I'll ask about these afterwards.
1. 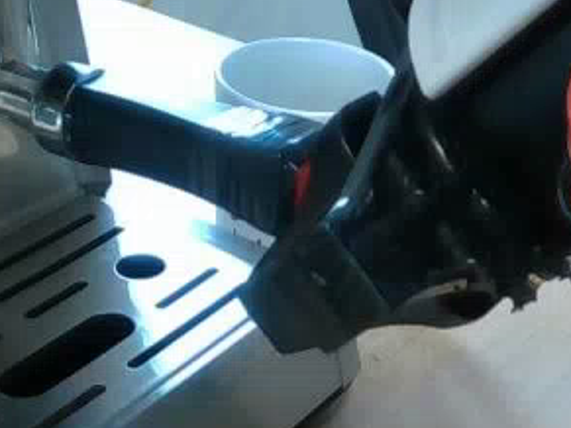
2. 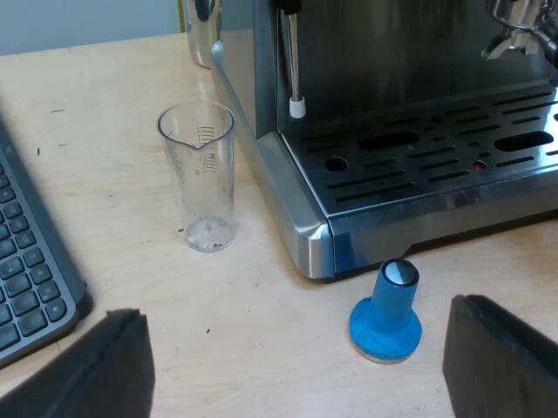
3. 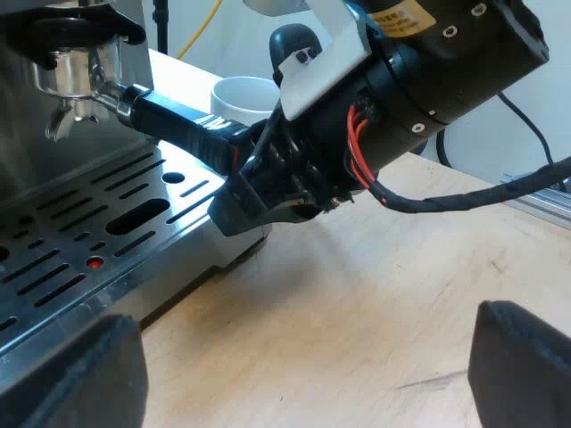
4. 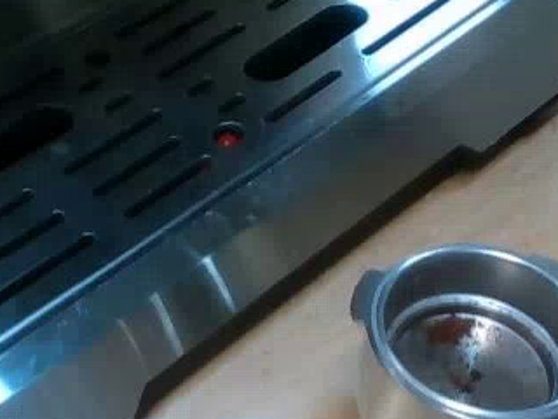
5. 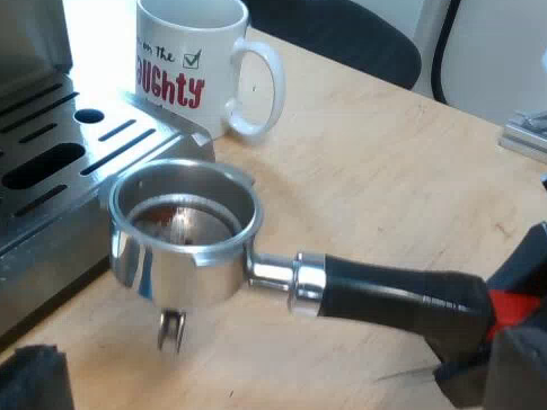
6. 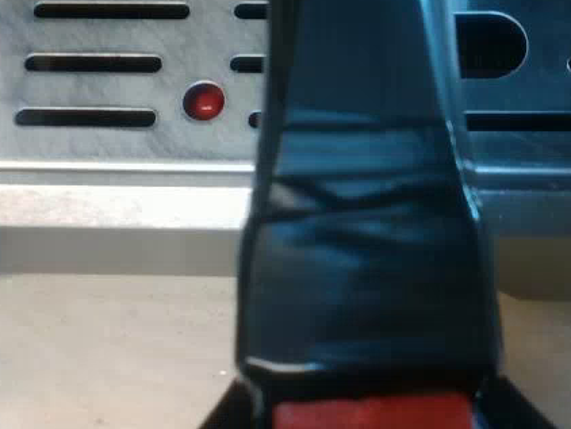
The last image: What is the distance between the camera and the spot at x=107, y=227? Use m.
0.217
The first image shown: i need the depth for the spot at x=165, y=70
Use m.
0.760
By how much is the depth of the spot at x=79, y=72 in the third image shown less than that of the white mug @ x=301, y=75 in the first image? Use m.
0.250
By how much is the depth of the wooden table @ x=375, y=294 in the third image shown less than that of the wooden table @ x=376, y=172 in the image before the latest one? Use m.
0.091
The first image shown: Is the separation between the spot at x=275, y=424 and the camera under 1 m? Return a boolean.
True
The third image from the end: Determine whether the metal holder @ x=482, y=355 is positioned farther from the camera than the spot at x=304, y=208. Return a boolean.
False
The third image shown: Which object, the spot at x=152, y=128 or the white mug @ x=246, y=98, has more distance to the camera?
white mug @ x=246, y=98
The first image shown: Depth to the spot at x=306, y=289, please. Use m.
0.292
